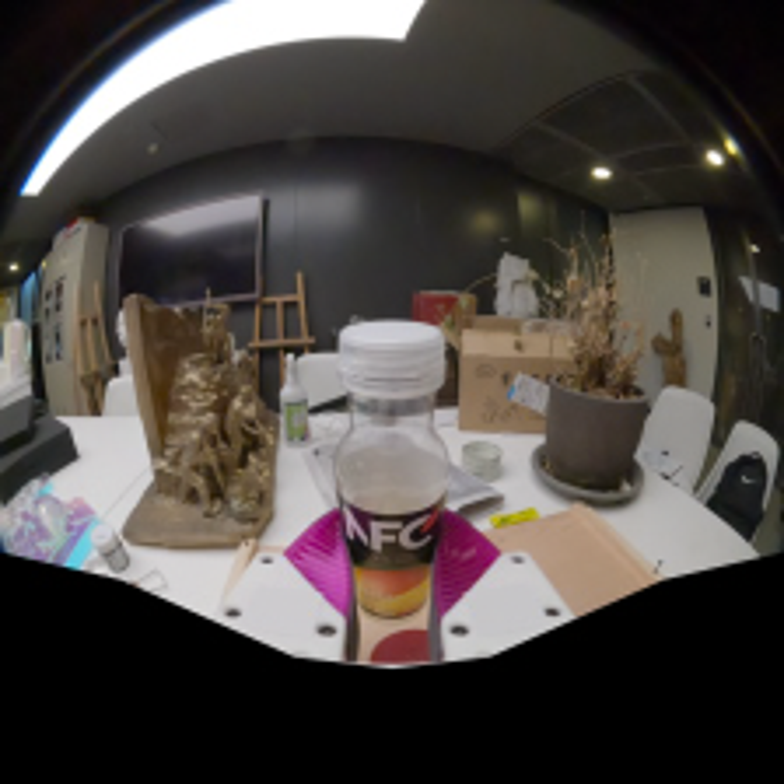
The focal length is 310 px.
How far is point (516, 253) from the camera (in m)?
2.508
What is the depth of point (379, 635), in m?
0.251
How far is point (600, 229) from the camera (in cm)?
287.3
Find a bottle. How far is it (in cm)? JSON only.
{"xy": [390, 463], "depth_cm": 10.0}
